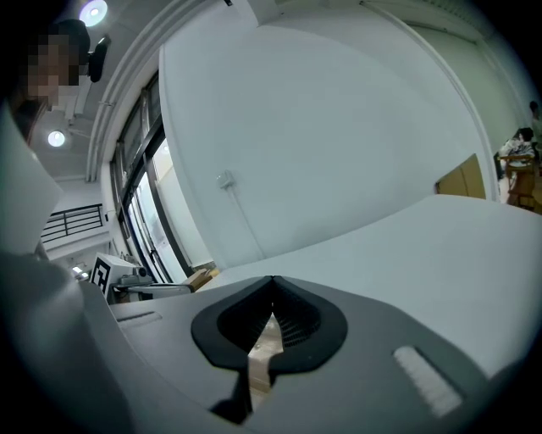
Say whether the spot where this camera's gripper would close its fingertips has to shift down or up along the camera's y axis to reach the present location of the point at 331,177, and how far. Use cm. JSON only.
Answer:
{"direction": "up", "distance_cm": 22.2}

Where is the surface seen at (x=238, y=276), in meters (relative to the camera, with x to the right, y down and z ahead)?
(-0.168, 0.315, 0.588)

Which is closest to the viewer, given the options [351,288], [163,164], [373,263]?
[351,288]

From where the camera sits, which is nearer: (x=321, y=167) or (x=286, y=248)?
(x=321, y=167)

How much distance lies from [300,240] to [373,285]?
444 mm

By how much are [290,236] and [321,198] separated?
249mm

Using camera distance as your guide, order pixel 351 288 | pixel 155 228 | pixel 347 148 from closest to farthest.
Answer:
1. pixel 351 288
2. pixel 347 148
3. pixel 155 228

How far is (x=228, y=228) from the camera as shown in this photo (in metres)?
0.75

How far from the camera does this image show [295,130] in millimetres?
554

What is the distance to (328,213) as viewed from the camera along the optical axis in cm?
58.1

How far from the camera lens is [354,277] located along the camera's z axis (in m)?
0.25

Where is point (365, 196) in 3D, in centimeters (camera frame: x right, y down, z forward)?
(44.0, -8.3, 51.9)

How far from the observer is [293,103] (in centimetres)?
52.9

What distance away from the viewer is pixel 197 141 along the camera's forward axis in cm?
71.5

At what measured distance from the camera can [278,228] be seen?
26.18 inches

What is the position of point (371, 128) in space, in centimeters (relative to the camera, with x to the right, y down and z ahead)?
(47.8, -41.1, 45.0)

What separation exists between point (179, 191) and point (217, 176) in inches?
35.65

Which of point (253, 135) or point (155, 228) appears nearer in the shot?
point (253, 135)

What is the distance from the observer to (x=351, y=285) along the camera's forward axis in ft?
0.78

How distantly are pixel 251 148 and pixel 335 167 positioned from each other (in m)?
0.43

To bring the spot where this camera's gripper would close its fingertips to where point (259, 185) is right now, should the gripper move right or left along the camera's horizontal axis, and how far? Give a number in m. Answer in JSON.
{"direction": "left", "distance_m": 0.058}

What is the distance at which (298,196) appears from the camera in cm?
60.9

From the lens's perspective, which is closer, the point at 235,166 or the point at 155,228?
the point at 235,166

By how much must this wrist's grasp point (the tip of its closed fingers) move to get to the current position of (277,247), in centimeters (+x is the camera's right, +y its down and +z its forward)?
(3.6, 12.9, 57.7)

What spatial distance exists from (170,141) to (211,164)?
512 mm

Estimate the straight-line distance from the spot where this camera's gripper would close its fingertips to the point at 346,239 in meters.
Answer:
0.42

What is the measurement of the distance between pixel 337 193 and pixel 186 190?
93.1 cm
